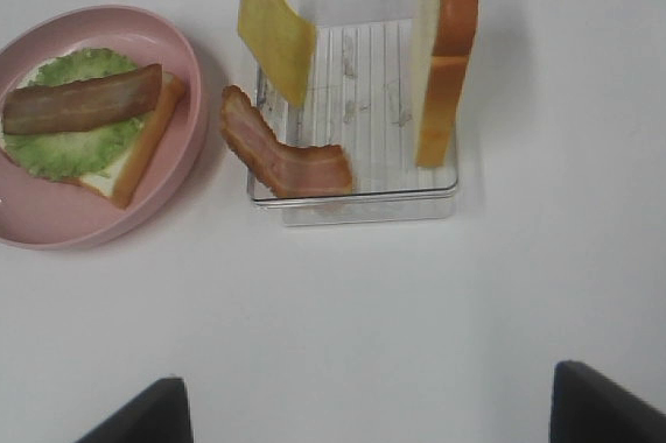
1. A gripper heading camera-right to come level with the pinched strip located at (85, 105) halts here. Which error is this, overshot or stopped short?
overshot
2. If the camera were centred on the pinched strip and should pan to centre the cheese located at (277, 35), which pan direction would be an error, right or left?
left
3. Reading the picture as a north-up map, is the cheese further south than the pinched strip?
no
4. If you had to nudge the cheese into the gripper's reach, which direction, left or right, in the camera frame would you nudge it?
right
